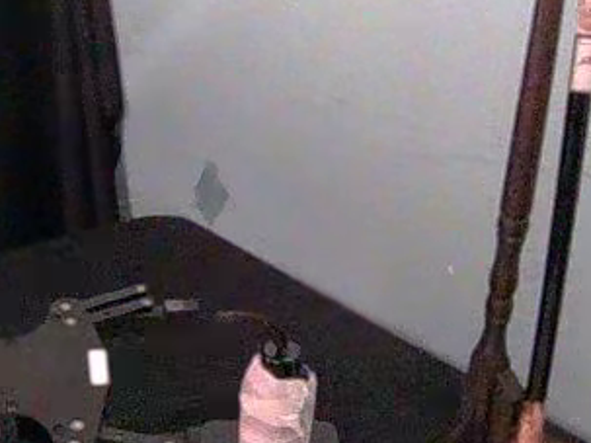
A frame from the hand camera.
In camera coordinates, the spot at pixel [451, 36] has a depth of 21.2 in.
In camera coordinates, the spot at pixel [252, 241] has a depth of 31.6 in.
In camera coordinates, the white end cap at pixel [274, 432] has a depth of 5.3 in.
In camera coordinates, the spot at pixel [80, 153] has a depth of 37.8 in.
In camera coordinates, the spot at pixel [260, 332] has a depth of 25.7 in.
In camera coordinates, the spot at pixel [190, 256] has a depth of 31.4 in.
